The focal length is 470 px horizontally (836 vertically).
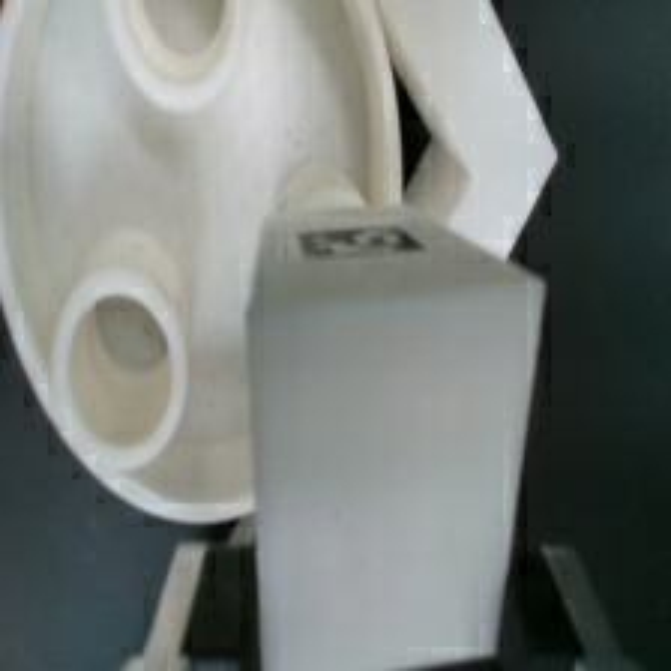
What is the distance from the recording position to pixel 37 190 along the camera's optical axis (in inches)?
5.07

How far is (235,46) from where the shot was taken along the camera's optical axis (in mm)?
116

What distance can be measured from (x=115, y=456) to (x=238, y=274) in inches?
1.82

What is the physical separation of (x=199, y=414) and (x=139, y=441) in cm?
2.3

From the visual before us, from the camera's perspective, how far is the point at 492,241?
0.470ft

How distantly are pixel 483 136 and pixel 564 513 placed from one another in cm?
13.3

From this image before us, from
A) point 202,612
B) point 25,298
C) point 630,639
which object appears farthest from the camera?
point 630,639

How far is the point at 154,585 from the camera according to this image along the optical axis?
178 millimetres

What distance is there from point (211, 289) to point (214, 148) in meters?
0.025

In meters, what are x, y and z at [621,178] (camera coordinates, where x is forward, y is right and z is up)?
(0.185, 0.109, 0.033)

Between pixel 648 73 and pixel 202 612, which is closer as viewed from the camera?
pixel 202 612

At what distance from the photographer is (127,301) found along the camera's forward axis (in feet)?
0.477

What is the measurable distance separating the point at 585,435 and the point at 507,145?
4.41 inches

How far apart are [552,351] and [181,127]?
0.497 feet

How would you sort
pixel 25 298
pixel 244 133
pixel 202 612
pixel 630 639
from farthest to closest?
pixel 630 639, pixel 244 133, pixel 25 298, pixel 202 612

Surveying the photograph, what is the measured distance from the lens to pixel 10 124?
114 mm

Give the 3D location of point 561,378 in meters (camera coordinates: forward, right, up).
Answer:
(0.201, 0.094, -0.012)

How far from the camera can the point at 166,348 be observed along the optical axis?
0.152 meters

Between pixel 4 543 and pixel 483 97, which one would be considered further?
pixel 4 543

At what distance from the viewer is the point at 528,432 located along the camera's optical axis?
204 millimetres

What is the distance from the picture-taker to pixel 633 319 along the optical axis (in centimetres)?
20.3

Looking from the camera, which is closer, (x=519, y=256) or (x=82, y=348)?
(x=82, y=348)

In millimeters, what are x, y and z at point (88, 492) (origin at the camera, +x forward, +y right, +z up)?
(163, -87, -31)
